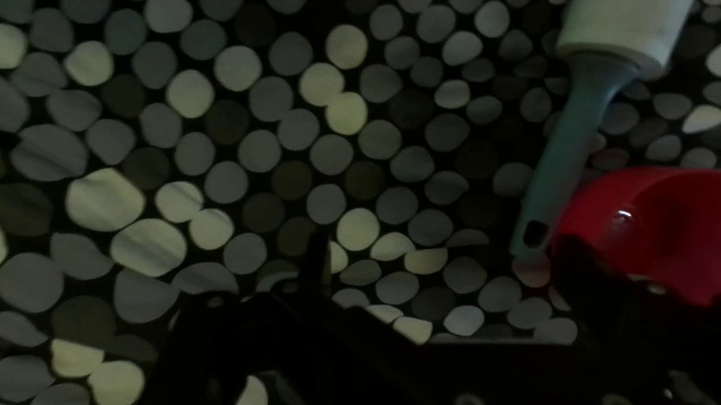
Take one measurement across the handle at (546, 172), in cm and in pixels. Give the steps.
Actual size ≈ 12.9 cm
Endpoints: (511, 241), (609, 54)
Size in pixels = sqrt((609 - 511)^2 + (241 - 54)^2) = 211 px
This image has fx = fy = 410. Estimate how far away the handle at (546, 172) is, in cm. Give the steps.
Depth = focal length * actual size / size in pixels = 410 * 12.9 / 211 = 25.1 cm
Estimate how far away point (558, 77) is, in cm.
27.1
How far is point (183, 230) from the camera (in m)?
0.29
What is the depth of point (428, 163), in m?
0.29
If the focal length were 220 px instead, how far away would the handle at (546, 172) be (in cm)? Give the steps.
Depth = focal length * actual size / size in pixels = 220 * 12.9 / 211 = 13.5 cm
